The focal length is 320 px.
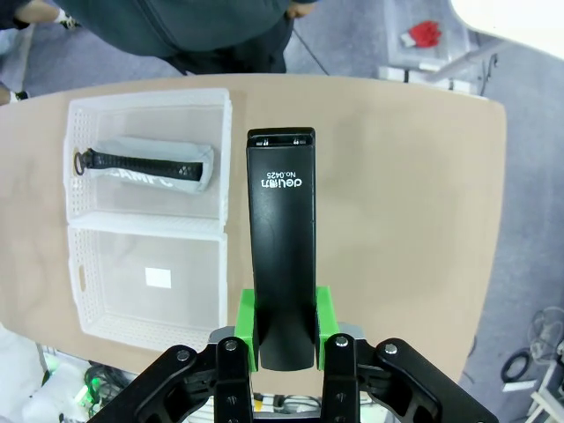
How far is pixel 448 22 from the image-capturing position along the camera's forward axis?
1214mm

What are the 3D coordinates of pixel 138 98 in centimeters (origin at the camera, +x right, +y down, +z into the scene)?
(-22.8, -18.6, 44.6)

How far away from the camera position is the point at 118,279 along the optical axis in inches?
21.82

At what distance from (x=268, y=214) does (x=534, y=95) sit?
1.876 metres

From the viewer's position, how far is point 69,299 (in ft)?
1.879

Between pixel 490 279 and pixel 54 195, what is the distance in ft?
5.975

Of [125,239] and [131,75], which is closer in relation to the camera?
[125,239]

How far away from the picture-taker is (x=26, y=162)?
53.0 centimetres

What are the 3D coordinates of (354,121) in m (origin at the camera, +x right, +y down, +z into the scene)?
(0.114, -0.152, 0.489)

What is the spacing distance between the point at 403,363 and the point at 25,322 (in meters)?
0.892

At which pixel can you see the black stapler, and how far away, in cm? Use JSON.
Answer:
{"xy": [280, 265], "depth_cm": 12.2}

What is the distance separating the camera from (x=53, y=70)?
52.78 inches

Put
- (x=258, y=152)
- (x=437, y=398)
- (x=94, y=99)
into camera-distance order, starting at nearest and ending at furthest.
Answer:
(x=437, y=398) < (x=258, y=152) < (x=94, y=99)

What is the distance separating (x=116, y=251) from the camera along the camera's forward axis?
54.5 centimetres

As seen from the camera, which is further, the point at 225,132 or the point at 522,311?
the point at 522,311

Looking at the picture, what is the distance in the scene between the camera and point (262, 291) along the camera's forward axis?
4.91 inches

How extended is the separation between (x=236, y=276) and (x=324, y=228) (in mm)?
171

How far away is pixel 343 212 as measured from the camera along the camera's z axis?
0.514 metres
